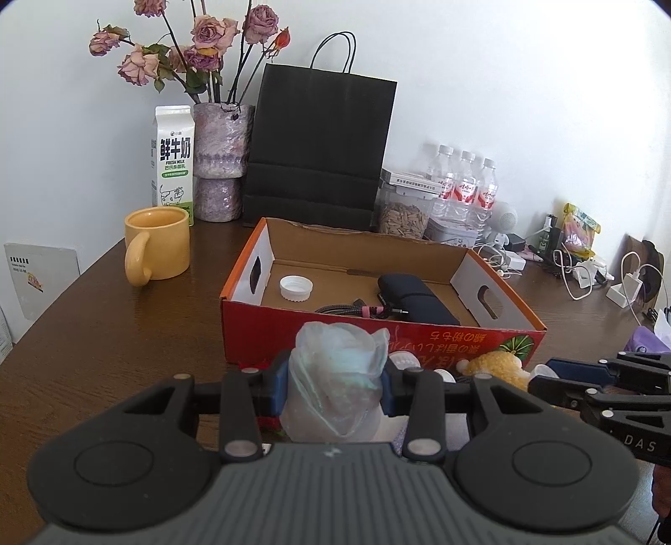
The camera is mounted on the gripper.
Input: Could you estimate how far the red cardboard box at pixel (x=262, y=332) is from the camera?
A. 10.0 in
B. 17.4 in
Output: A. 10.0 in
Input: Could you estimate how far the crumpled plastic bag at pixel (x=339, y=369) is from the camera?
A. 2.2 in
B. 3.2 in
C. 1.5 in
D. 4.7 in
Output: D. 4.7 in
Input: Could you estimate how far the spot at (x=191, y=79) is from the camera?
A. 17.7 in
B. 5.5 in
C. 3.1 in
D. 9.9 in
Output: A. 17.7 in
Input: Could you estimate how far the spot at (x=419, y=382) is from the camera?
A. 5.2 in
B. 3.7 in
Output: B. 3.7 in
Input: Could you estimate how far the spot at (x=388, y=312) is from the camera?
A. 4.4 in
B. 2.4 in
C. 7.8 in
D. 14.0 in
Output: D. 14.0 in
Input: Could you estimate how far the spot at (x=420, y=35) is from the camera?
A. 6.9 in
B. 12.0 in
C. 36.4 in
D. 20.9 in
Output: D. 20.9 in
